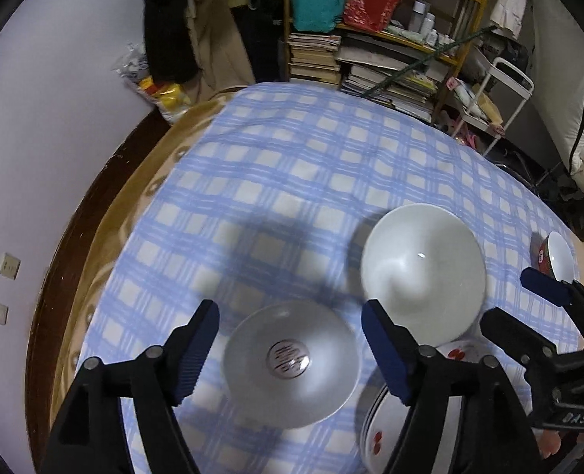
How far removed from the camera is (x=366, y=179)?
0.30 metres

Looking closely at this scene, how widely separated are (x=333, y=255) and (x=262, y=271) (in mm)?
77

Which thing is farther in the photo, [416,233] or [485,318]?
[416,233]

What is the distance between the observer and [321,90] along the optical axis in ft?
1.30

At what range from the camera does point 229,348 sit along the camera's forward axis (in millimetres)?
166

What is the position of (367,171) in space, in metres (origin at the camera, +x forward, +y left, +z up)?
(0.306, -0.102, 0.088)

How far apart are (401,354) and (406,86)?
1049mm

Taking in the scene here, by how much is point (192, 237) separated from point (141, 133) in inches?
39.35

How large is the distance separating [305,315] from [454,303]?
0.507 feet

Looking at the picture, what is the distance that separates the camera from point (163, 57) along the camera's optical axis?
58.2 cm

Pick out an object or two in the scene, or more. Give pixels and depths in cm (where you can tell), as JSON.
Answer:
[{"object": "blue checked tablecloth", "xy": [294, 174], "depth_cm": 29.6}, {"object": "smaller white bowl", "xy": [290, 360], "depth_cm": 21.1}, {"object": "red-sided bowl", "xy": [557, 255]}, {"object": "large white bowl", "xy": [422, 268], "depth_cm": 24.9}]

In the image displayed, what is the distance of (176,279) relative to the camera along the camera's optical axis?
0.25m

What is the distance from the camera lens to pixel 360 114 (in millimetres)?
358

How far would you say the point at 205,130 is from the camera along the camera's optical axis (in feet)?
1.19

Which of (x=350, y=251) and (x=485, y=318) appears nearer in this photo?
(x=485, y=318)

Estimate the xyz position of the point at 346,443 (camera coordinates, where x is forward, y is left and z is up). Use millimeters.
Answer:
(179, -59, -221)

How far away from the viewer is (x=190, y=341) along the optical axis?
0.252ft

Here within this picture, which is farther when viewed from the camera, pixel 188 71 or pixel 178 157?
pixel 188 71
